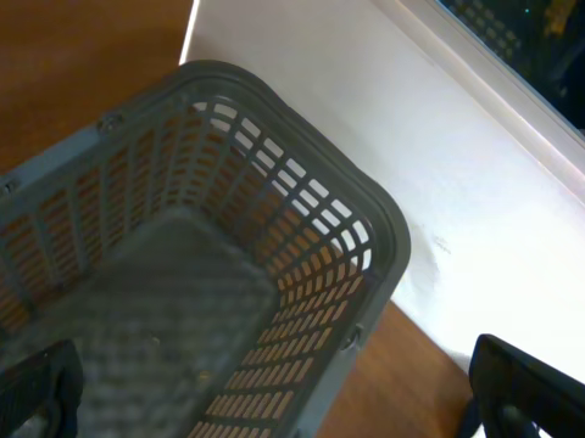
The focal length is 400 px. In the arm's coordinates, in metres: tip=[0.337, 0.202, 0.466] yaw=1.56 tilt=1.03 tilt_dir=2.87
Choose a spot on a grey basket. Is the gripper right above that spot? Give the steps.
Grey basket: pixel (206, 147)
Where the gripper would land: (120, 426)
Offset right in the image ≈ 0.032 m
Offset up in the image ≈ 0.313 m
Image right, in the arm's axes = (cos(yaw), sin(yaw)) = (cos(1.56), sin(1.56)) = (0.011, 1.000)
Image up, in the arm's axes = (-sin(yaw), cos(yaw)) = (-1.000, 0.011)
Move = offset right · image right + offset up · image up = 0.032 · (0.011, 1.000) + 0.313 · (-1.000, 0.011) = (-0.313, 0.035) m
New position = tip + move = (0.337, 0.202) + (-0.313, 0.035) = (0.024, 0.237) m
Distance to move = √((-0.313)² + 0.035²) = 0.315 m
Lined up (within 0.02 m)? 0.315 ≥ 0.02, so no
